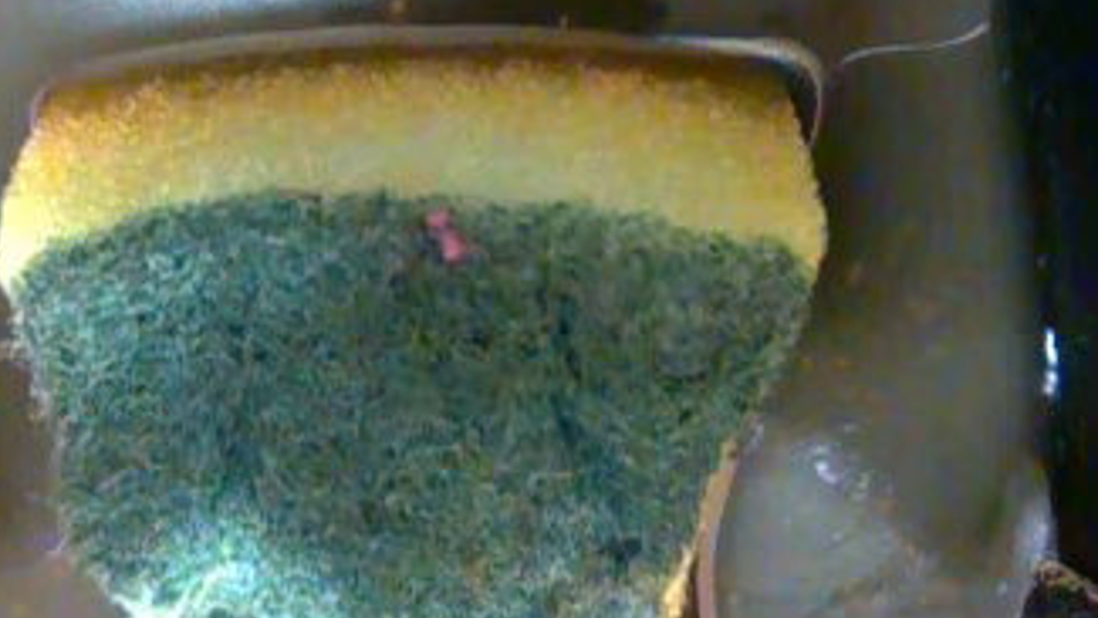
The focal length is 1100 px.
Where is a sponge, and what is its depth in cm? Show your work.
Pixel: (410, 379)
Opposite edges: (48, 423), (748, 423)
Apparent span = 748 - 48 = 700 px
Actual span: about 5.0 cm
Distance from the camera = focal length * actual span / apparent span = 1100 * 5.0 / 700 = 7.9 cm
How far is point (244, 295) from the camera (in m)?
0.08
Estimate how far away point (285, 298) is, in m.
0.07
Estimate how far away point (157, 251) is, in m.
0.07
